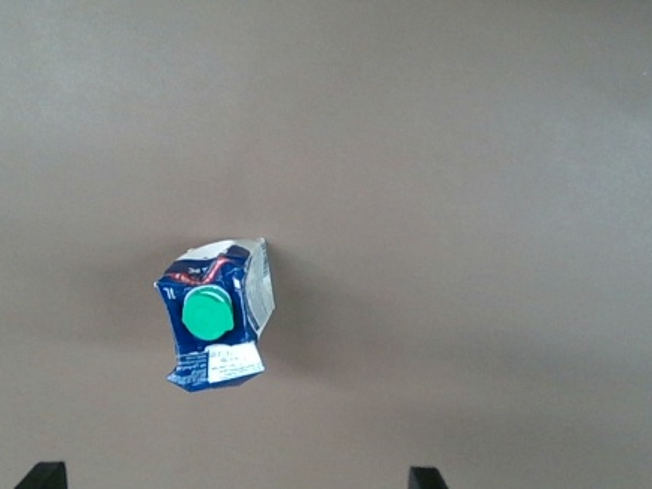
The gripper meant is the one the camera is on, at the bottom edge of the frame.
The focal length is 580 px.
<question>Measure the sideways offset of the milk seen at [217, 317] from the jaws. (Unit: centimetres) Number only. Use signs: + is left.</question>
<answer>2.8</answer>
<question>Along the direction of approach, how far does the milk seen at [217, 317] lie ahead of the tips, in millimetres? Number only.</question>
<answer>205</answer>
